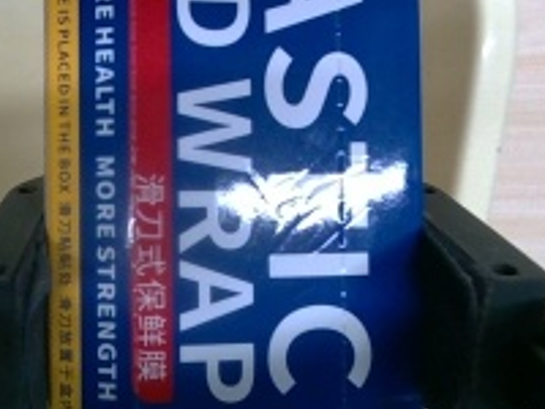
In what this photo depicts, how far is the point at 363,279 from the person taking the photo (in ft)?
0.283

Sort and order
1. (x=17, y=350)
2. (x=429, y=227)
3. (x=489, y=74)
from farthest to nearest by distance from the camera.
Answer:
(x=489, y=74) > (x=429, y=227) > (x=17, y=350)

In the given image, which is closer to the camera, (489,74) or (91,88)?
(91,88)

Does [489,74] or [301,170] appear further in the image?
[489,74]

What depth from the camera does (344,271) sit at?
8.6cm

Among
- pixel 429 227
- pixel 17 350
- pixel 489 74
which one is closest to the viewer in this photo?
pixel 17 350

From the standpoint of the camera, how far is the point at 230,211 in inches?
3.19

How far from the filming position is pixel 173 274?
0.079 meters

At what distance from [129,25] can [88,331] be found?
0.137 ft

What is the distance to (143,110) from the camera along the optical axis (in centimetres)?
7.8

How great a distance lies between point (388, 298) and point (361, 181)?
1.7cm

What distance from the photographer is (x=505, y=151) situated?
331 millimetres

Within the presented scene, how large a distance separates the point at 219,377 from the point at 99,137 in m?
0.036

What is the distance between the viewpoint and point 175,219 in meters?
0.079

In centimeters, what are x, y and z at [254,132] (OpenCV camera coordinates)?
(-0.3, -1.0, 8.2)

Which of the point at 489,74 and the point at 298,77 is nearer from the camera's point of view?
the point at 298,77

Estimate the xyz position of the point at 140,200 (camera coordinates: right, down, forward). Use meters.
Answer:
(-0.018, -0.001, 0.078)

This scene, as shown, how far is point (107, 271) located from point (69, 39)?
3.2 cm

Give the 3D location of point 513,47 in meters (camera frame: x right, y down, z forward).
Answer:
(0.048, -0.032, 0.129)

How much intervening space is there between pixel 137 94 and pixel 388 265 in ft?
0.139

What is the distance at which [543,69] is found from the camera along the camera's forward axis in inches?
12.81

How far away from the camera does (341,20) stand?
84 mm

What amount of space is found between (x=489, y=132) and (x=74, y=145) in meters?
0.089
